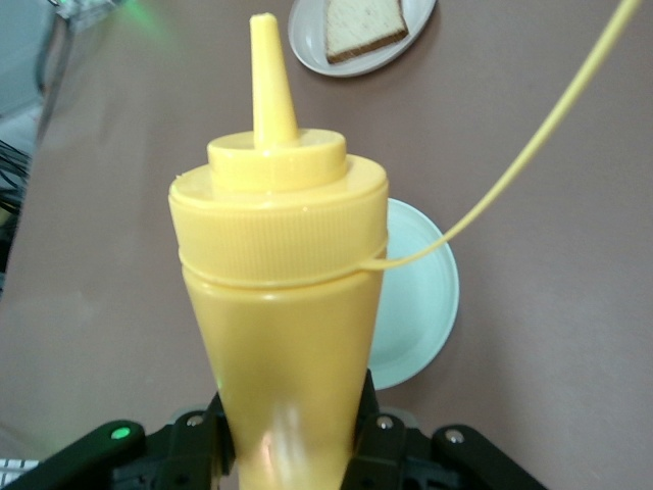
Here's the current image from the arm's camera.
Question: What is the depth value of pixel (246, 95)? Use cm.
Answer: 58.0 centimetres

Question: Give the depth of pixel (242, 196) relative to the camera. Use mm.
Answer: 96 millimetres

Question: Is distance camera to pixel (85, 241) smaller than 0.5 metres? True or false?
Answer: False

